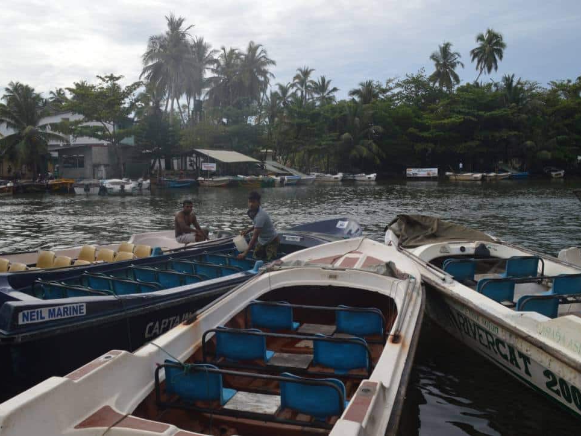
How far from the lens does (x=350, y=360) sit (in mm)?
4658

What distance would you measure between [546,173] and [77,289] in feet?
222

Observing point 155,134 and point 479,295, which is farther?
point 155,134

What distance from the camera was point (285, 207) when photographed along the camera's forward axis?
30858mm

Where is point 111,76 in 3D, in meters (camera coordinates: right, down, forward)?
(-16.53, -13.10, 46.16)

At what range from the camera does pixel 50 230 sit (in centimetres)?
2181

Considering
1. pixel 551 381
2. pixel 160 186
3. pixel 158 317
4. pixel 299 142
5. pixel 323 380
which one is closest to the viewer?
pixel 323 380

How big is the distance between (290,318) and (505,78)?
65596 mm

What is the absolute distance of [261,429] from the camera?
3.91 metres

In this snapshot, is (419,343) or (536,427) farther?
(419,343)

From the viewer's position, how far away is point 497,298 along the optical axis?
23.5 ft

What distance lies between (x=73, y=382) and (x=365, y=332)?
323 cm

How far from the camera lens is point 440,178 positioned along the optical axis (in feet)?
209

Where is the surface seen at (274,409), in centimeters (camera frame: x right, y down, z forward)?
(-13, 157, 410)

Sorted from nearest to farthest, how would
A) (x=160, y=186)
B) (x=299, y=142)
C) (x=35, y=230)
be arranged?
(x=35, y=230)
(x=160, y=186)
(x=299, y=142)

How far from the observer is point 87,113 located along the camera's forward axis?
45676 mm

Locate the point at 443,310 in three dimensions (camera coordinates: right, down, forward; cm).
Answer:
(241, 146, 792)

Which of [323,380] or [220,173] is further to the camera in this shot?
[220,173]

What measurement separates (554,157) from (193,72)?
46.1m

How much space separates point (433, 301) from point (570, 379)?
338 centimetres

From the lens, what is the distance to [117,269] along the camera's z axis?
8115 mm

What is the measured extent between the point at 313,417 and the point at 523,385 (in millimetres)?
3389

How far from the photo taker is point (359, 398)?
3.36 meters
